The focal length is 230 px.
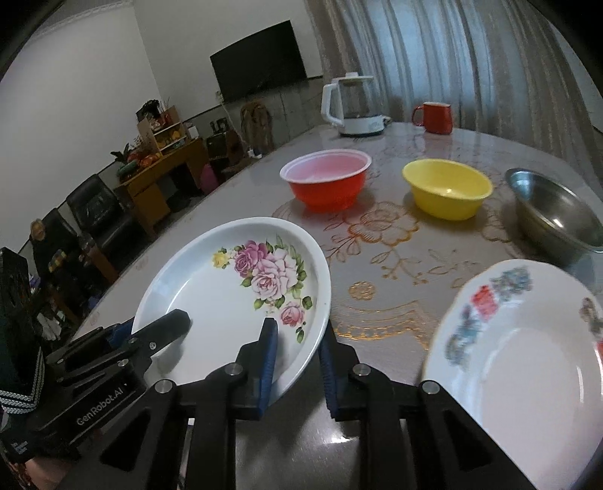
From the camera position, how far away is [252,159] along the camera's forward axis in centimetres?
205.6

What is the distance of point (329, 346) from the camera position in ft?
0.311

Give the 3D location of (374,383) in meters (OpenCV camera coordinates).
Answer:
(0.027, 0.041, 0.069)

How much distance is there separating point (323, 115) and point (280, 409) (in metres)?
0.601

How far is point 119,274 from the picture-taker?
193.3 centimetres

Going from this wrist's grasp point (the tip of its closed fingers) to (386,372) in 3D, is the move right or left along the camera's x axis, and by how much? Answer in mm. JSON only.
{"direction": "right", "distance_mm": 58}

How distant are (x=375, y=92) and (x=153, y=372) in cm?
69.9

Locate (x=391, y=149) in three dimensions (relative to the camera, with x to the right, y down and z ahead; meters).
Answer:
(0.203, -0.242, 0.423)

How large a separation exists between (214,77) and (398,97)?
1901 millimetres

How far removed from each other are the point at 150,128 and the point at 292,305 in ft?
10.308

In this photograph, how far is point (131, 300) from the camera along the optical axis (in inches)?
9.88

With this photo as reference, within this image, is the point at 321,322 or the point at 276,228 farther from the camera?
the point at 276,228

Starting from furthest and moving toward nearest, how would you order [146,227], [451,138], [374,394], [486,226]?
1. [146,227]
2. [451,138]
3. [486,226]
4. [374,394]

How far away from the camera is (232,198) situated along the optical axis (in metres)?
0.394

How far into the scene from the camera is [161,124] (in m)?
2.276

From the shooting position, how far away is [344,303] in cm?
18.2

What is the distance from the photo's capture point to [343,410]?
63 millimetres

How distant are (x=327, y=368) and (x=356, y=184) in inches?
8.71

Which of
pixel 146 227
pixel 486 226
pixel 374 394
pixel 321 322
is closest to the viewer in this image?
pixel 374 394

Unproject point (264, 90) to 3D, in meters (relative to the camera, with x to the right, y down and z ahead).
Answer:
(-0.307, -1.639, 1.735)

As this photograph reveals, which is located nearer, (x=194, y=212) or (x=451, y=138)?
(x=194, y=212)

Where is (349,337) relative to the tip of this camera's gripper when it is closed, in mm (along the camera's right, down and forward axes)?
(37, 17, 30)

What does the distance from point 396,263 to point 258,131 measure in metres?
2.308

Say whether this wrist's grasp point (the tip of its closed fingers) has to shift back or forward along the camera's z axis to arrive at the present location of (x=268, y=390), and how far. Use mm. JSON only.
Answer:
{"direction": "back", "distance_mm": 54}

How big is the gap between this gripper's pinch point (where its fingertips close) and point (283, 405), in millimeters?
58

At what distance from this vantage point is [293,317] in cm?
13.6

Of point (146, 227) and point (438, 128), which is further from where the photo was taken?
point (146, 227)
